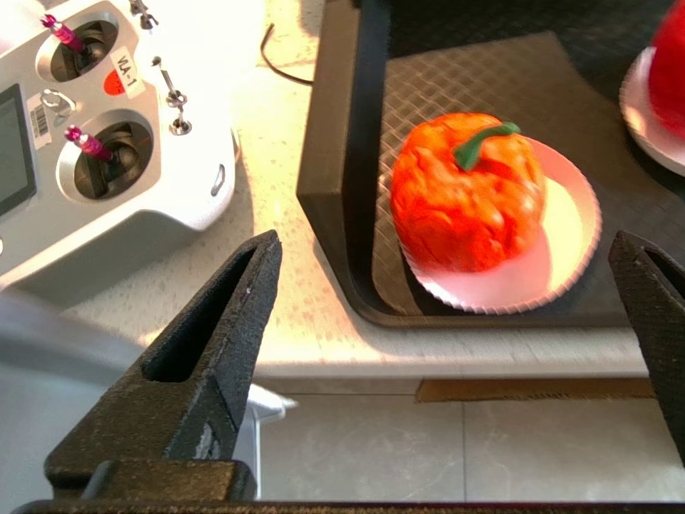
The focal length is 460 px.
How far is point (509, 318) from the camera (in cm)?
22.5
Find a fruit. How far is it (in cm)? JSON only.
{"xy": [467, 213], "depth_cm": 19.5}
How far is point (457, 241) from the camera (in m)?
0.202
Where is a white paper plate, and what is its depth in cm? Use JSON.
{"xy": [508, 290], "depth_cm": 22.4}
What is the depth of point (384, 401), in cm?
103.8
